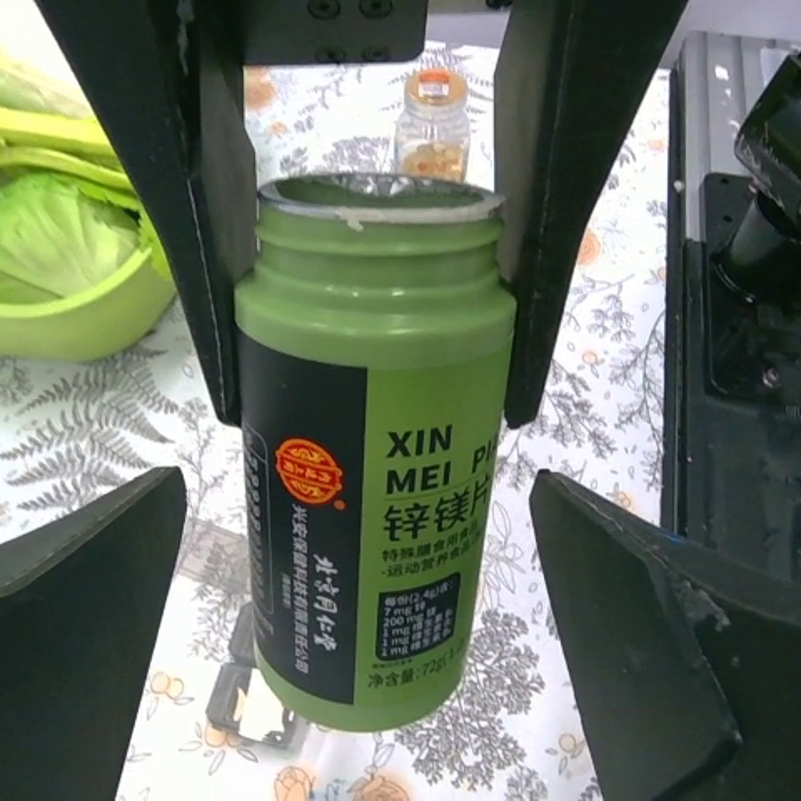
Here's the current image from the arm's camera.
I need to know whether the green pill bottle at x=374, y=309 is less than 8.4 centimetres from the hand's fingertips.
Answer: Yes.
